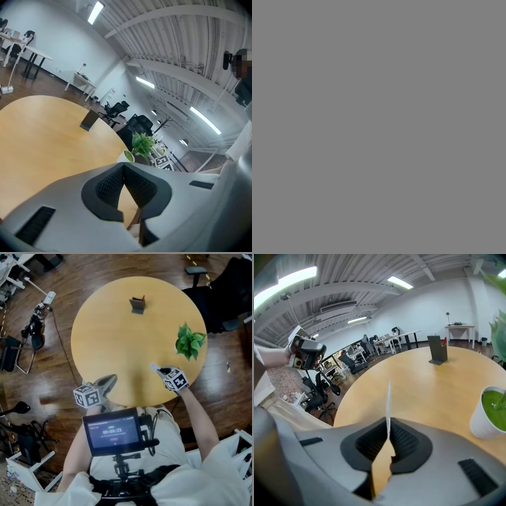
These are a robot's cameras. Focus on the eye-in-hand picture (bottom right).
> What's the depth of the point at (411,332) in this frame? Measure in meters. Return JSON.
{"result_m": 2.128}
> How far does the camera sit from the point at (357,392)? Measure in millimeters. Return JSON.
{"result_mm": 478}
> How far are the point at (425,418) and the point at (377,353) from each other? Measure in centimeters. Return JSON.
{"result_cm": 522.9}
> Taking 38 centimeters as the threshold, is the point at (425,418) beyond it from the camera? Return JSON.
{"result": false}
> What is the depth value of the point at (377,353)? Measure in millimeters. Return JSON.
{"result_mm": 5020}
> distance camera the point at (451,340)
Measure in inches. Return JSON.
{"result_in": 84.3}
